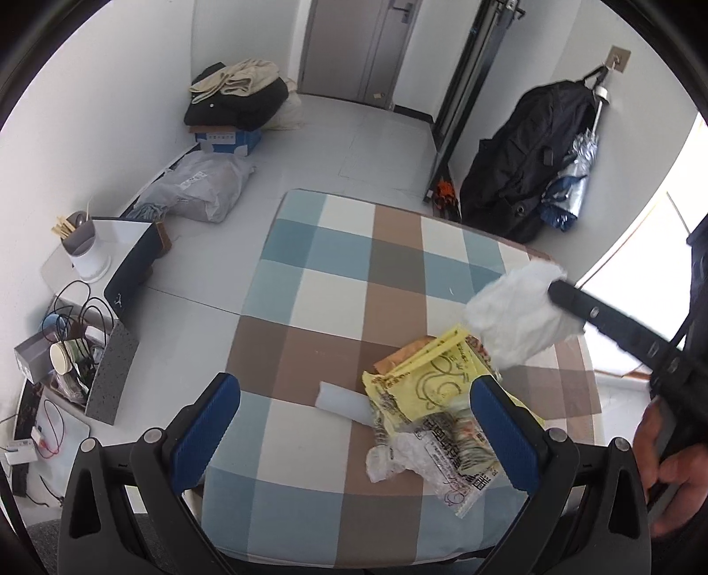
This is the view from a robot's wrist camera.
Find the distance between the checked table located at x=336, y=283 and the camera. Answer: ~10.3 inches
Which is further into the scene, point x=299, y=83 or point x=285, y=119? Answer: point x=299, y=83
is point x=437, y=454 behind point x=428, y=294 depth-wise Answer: nope
